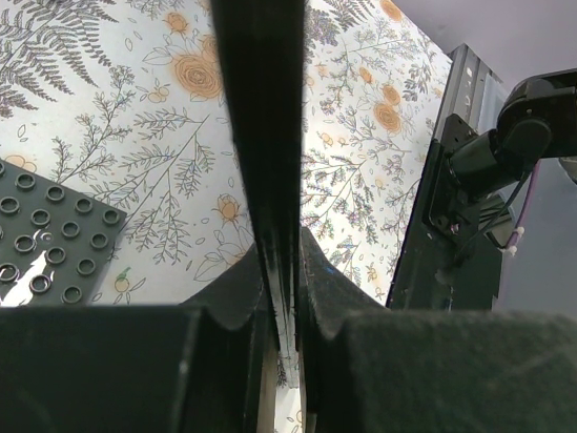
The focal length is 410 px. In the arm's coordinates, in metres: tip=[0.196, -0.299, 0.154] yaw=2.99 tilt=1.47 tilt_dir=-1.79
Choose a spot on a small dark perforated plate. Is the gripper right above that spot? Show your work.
Small dark perforated plate: pixel (39, 239)
Spot straight below the gripper: (172, 319)
Offset right in the picture ≈ -0.080 m
Offset up in the picture ≈ 0.027 m
Picture right, in the arm's axes = (cos(yaw), sin(yaw)) = (cos(2.99), sin(2.99)) = (-0.989, 0.151)
Picture up, in the arm's axes = (-sin(yaw), cos(yaw)) = (-0.151, -0.989)
Move = offset right · picture right + offset up · picture up = -0.080 · (-0.989, 0.151) + 0.027 · (-0.151, -0.989) = (0.075, -0.039) m
Target = tip + move = (0.196, -0.299) + (0.075, -0.039) = (0.271, -0.338) m
Length of the move = √(0.075² + (-0.039)²) = 0.085 m
Lined up (within 0.02 m)? 0.085 ≥ 0.02, so no
